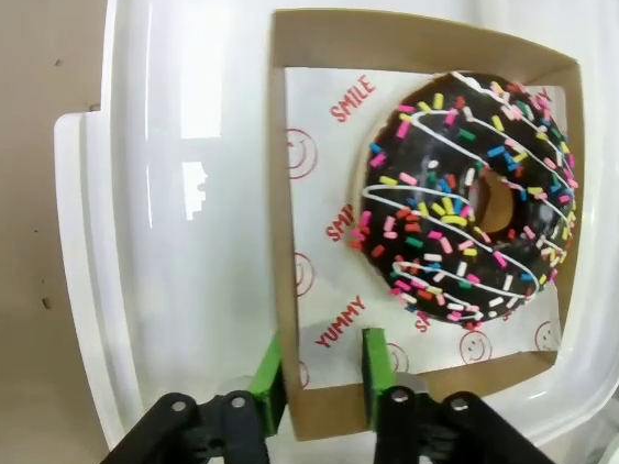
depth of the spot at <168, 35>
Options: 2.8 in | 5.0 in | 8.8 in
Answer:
5.0 in
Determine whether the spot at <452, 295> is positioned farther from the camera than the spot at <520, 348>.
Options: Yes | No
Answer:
No
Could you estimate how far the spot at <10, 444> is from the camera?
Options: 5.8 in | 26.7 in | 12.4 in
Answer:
5.8 in
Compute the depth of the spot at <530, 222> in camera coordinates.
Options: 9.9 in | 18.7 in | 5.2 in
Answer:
5.2 in
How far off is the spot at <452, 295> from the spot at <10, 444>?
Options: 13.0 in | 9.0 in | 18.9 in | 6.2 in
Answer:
9.0 in
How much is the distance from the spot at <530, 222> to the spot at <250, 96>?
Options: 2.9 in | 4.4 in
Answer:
4.4 in
